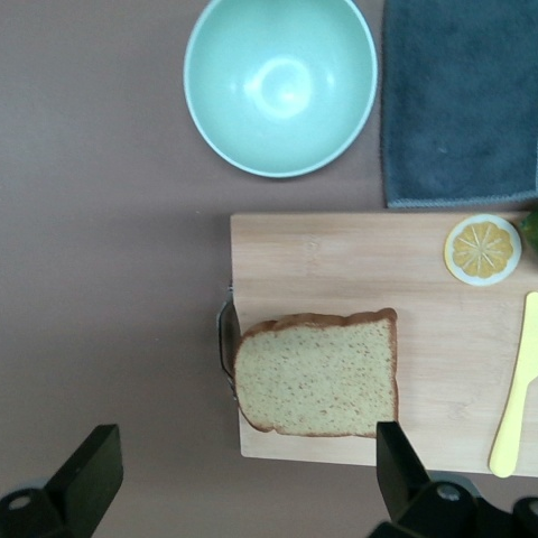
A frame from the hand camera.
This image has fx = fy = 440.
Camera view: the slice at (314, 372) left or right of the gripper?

right

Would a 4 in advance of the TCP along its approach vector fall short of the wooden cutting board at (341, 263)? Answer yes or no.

yes

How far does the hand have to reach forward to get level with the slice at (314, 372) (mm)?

208 mm

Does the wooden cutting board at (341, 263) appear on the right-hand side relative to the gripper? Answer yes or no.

yes

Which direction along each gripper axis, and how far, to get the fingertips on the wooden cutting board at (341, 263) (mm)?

right: 66 mm, then up: 42 mm, then forward: 208 mm

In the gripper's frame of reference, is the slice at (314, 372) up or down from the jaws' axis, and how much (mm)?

down: 53 mm

